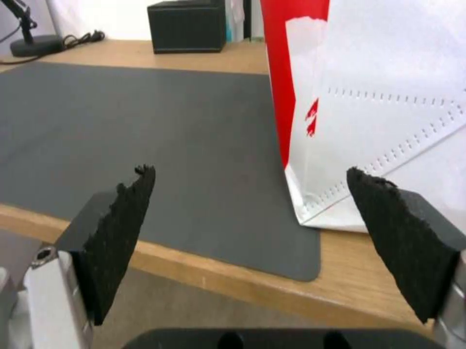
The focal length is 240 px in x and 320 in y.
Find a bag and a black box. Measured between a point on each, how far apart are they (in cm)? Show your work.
Bag: pixel (368, 74), depth ≈ 16.3 cm
Black box: pixel (188, 25), depth ≈ 65.9 cm
Offset across the image ≈ 34.3 cm
Depth offset = 65.9 - 16.3 = 49.6 cm
Total distance = √(offset across the image² + depth offset²) = √(34.3² + 49.6²) = 60.3 cm
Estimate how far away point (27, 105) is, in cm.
47.3
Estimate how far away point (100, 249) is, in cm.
8.0
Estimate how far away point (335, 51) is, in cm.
16.6
